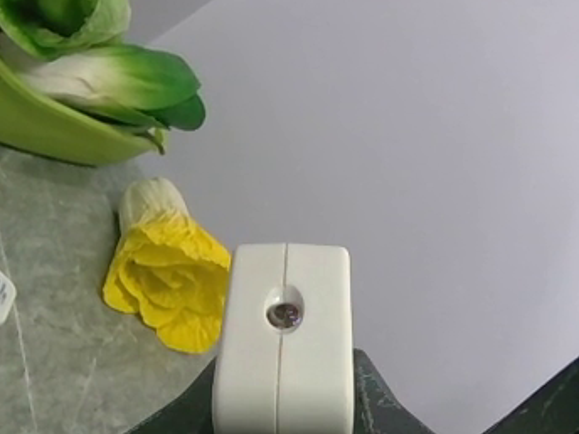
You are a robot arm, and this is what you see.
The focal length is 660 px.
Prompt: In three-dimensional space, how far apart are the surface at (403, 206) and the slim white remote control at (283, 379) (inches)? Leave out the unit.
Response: 31.8

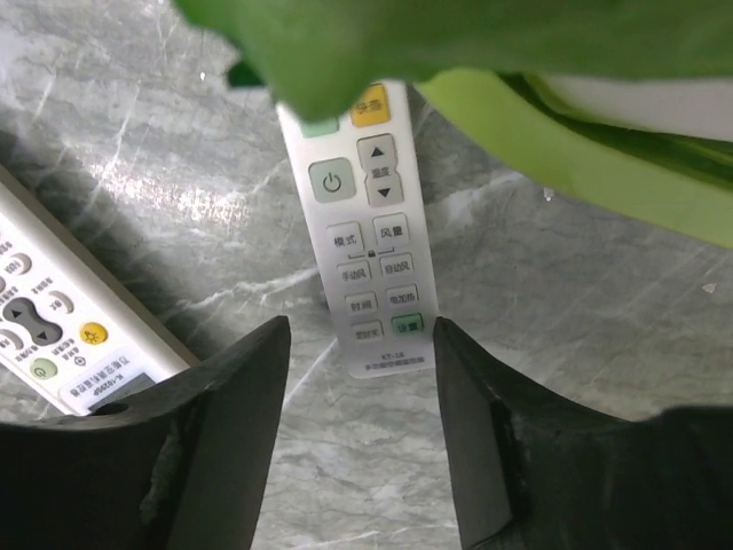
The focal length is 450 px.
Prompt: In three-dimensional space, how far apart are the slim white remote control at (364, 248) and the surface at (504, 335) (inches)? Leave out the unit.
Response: 3.0

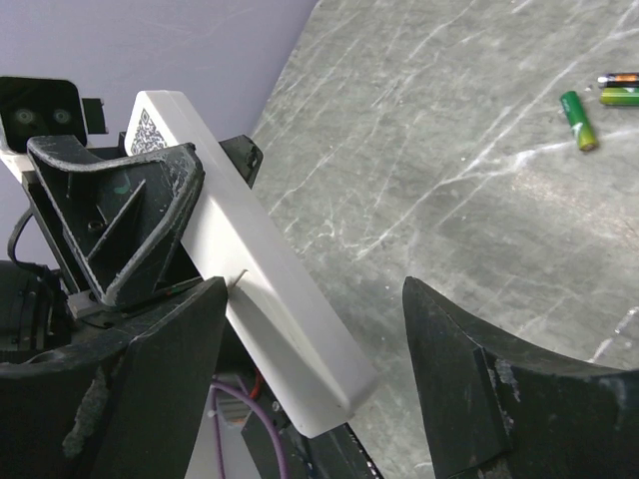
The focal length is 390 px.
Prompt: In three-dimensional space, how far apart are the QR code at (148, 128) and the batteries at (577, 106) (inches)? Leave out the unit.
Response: 10.3

